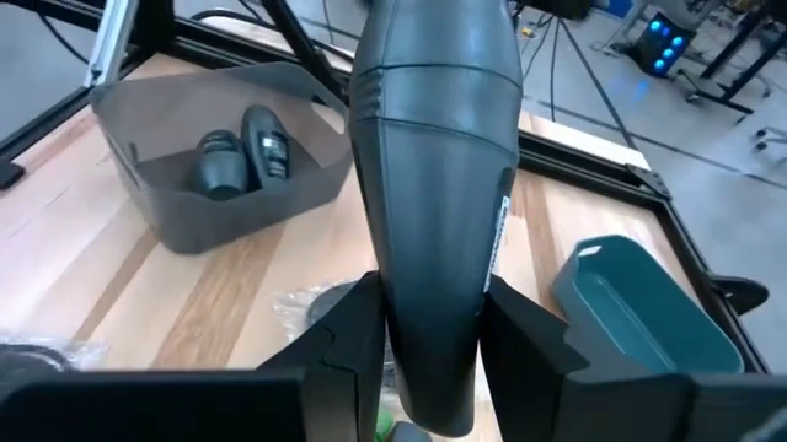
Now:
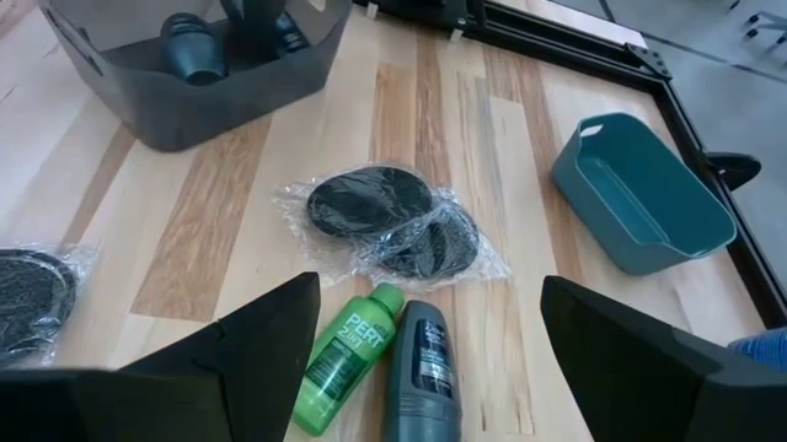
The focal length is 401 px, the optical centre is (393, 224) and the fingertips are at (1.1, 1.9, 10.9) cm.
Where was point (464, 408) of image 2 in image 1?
out of view
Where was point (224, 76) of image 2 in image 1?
[242, 191]
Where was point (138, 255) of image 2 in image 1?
[140, 356]
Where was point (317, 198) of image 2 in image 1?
[318, 307]
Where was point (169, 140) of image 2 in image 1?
[187, 246]
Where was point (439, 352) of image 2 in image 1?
out of view
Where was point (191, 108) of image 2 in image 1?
[209, 219]
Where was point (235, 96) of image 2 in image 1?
[251, 209]
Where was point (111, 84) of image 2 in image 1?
[144, 196]
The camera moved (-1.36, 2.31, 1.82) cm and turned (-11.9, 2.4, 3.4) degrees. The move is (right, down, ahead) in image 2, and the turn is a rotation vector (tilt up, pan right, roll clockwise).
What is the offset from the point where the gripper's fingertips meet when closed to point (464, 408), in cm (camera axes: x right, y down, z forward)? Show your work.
In image 1: out of view, so can't triangulate
Depth ≈ 26.4 cm
Right of the camera ≈ 4.8 cm
Down from the camera ≈ 12.3 cm
From the fingertips = (right, down, depth) - fingertips = (4.8, 12.3, 26.4) - (1.1, 1.9, 10.9) = (3.7, 10.4, 15.5) cm
Between the fingers? no
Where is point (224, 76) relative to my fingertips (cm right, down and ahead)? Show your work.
In image 1: (242, 191)
Lens distortion: small
Corrected for the turn = (242, 191) rotated by (11.9, -2.4, -3.4) degrees = (212, 113)
Disparity in y = 113 - 76 = 37 px
Pixels from centre = 113 - 224 = -111 px
Depth = (focal length * move down - pixels from centre * move ahead) / disparity = (401 * 2.31 - (-111) * 1.82) / 37 = (926.31 - (-202.02)) / 37 = 1128.33 / 37 = 30.5 cm
Right of the camera = (x - centre x) * depth / focal length = (224 - 393) * 30.5 / 401 = -12.9 cm
Down from the camera = (y - centre y) * depth / focal length = (76 - 224) * 30.5 / 401 = -11.3 cm
From the fingertips = (right, down, depth) - fingertips = (-12.9, -11.3, 30.5) - (1.1, 1.9, 10.9) = (-14.0, -13.2, 19.6) cm
Between the fingers? no
